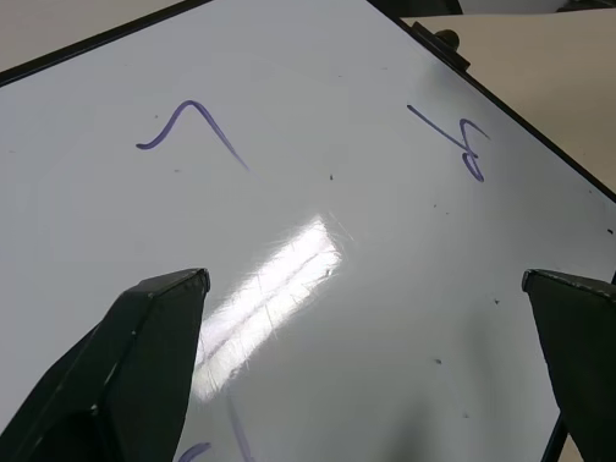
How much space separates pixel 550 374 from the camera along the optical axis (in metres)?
0.092

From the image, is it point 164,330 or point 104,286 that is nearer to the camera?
point 164,330

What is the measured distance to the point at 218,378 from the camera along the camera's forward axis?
12.7cm

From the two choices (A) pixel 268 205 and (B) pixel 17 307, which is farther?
(A) pixel 268 205

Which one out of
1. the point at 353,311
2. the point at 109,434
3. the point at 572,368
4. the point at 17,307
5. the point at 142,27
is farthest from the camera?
the point at 142,27

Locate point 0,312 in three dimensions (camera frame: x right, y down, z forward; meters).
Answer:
(-0.075, 0.020, 0.120)

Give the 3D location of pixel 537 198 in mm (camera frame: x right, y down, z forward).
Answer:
(103, -14, 211)

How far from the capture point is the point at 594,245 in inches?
8.08

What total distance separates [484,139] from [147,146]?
0.489 ft

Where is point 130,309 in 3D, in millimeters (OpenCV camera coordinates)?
(-28, 12, 76)

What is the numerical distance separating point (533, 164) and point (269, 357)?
16.3 centimetres

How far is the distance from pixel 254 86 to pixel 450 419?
140 millimetres

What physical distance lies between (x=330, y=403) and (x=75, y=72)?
13.8 cm

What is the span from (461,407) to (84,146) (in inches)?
5.55

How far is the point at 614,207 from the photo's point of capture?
22.6 cm

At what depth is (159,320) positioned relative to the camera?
0.078m

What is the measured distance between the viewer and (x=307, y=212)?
0.166 m

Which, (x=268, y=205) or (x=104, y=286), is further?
(x=268, y=205)

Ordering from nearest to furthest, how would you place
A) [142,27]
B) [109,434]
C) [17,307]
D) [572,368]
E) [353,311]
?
[109,434]
[572,368]
[17,307]
[353,311]
[142,27]

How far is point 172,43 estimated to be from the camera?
0.191 metres

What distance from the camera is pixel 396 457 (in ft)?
0.420

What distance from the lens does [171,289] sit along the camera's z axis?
8.6 centimetres

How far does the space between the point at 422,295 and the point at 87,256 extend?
0.103 metres
